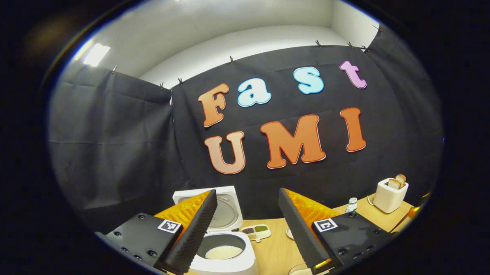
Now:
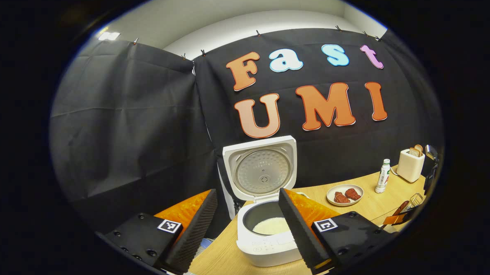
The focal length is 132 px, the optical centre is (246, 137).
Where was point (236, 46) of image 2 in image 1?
[209, 75]
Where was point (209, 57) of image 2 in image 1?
[185, 87]
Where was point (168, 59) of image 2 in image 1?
[145, 90]
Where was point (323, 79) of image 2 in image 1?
[292, 112]
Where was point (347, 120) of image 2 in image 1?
[315, 156]
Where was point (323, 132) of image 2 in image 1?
[289, 170]
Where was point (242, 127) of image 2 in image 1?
[212, 162]
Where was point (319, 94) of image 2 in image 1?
[285, 130]
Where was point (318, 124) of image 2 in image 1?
[283, 162]
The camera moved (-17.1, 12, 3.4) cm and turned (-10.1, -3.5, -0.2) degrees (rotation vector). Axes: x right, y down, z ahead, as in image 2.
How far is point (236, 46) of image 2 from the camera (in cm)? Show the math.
In image 1: (209, 75)
Lens distortion: too large to triangulate
Depth ≈ 86.9 cm
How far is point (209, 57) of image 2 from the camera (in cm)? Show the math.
In image 1: (185, 87)
Lens distortion: too large to triangulate
Depth ≈ 96.6 cm
